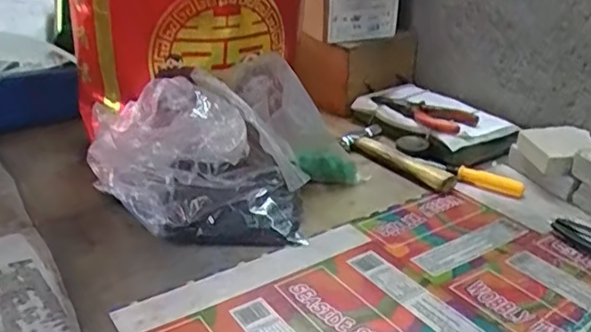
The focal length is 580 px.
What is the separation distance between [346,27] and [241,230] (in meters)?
0.383

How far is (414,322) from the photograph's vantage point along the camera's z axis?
0.435m

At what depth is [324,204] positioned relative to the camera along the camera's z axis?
58.3 centimetres

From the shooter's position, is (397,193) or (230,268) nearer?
(230,268)

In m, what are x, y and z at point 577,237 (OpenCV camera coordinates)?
(0.258, 0.066, 0.535)

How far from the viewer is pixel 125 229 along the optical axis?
550mm

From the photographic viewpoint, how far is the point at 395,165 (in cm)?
65.1

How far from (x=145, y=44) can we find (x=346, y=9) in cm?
31.8

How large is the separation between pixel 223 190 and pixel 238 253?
69mm

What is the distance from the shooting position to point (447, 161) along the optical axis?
0.666 metres

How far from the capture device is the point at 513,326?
43.1 cm

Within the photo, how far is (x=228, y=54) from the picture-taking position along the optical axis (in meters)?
0.600

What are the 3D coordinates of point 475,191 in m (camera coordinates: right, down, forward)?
(0.193, 0.027, 0.624)

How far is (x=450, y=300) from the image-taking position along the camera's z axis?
17.95 inches

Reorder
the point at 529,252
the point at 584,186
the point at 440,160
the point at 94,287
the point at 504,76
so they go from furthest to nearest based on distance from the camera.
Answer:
the point at 504,76
the point at 440,160
the point at 584,186
the point at 529,252
the point at 94,287

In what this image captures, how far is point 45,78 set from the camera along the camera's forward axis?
2.784 feet

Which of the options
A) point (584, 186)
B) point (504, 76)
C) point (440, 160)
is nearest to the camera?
point (584, 186)

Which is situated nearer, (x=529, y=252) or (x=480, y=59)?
(x=529, y=252)

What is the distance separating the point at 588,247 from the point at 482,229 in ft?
0.300

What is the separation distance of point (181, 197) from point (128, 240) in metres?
0.061

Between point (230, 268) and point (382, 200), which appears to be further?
point (382, 200)

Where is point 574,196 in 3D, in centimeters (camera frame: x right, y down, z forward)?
(28.6, 3.2, 59.7)

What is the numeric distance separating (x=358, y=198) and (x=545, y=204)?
19.3 cm
